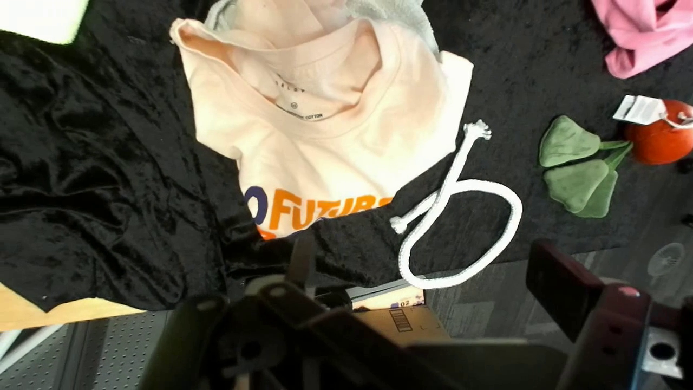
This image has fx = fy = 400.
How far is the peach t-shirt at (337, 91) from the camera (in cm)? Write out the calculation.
Real span ~ 23.9 cm
Endpoints: (196, 135), (454, 55)
Span in pixels = sqrt((454 - 196)**2 + (135 - 55)**2) = 270 px
Distance = focal length * real span / span in pixels = 400 * 23.9 / 270 = 35.4 cm
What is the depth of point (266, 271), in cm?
47.0
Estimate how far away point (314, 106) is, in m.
0.30
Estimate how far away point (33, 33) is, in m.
0.32
